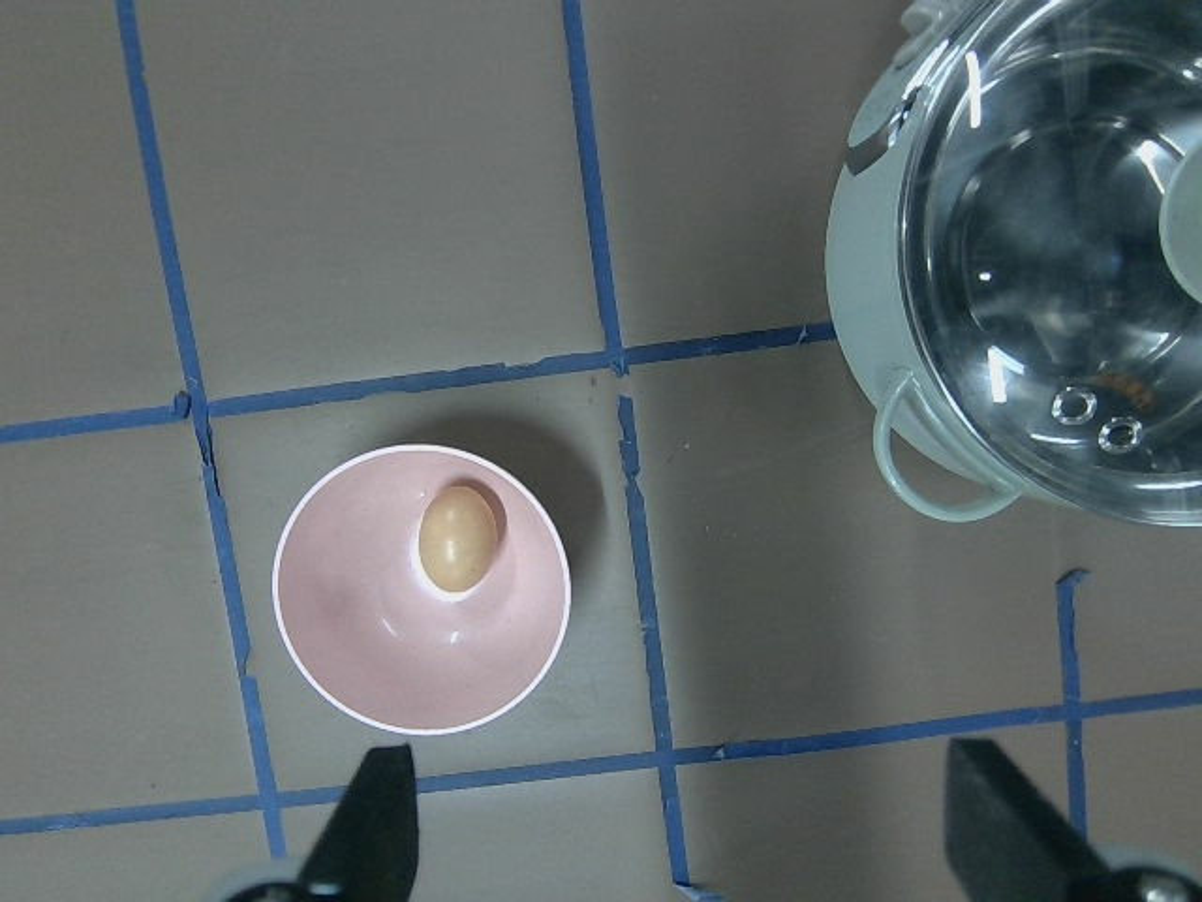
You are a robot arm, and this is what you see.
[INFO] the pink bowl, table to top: 0.060 m.
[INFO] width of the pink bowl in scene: 0.149 m.
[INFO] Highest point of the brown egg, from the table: 0.039 m.
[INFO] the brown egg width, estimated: 0.041 m.
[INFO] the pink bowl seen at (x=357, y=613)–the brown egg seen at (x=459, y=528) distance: 0.082 m.
